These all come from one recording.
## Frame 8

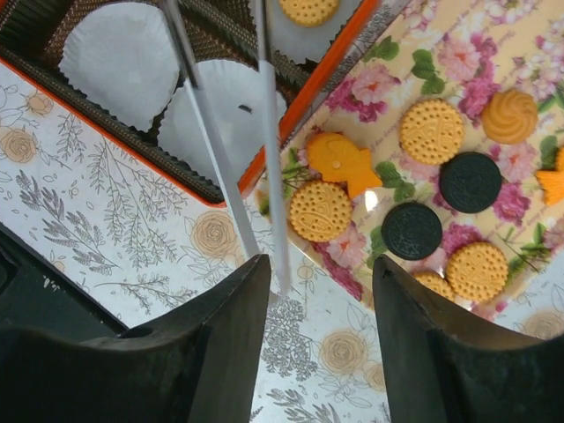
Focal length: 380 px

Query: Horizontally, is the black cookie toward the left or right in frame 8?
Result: right
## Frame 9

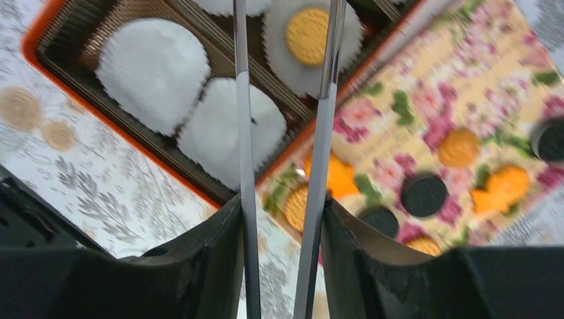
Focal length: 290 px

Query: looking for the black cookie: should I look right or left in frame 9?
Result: right
